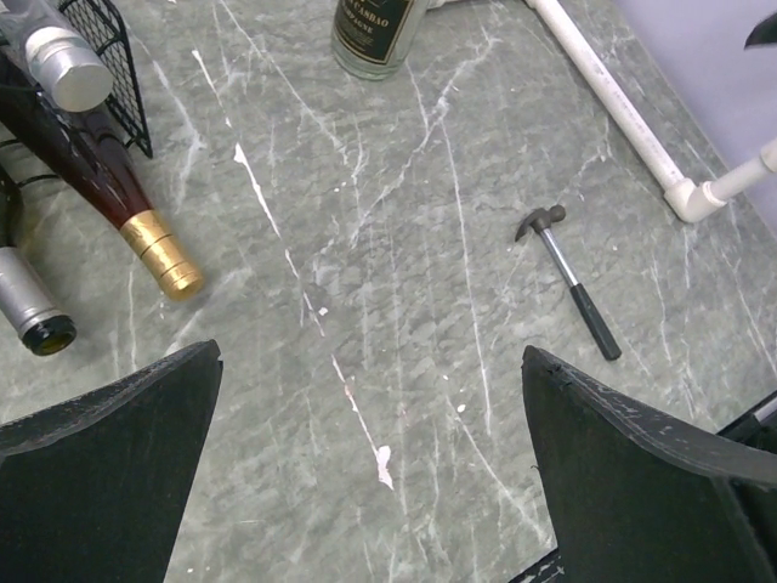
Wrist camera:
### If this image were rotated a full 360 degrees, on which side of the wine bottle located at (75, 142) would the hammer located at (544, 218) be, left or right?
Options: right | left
right

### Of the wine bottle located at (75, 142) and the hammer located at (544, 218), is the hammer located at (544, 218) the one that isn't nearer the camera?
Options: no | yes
yes

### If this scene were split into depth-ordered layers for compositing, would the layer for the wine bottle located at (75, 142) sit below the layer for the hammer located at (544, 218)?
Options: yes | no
no

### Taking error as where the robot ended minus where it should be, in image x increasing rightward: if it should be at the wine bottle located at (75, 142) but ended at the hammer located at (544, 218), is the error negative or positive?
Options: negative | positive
positive

